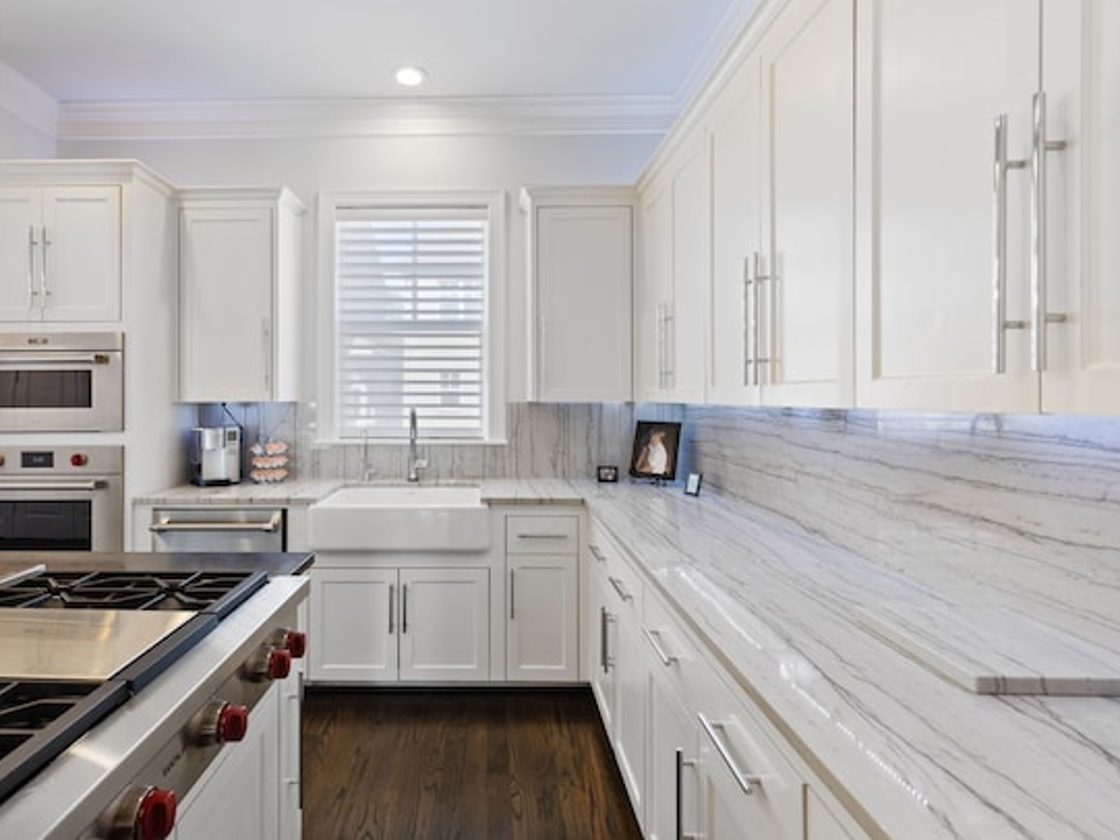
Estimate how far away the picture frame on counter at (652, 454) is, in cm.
326.4
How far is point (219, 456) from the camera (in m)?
3.24
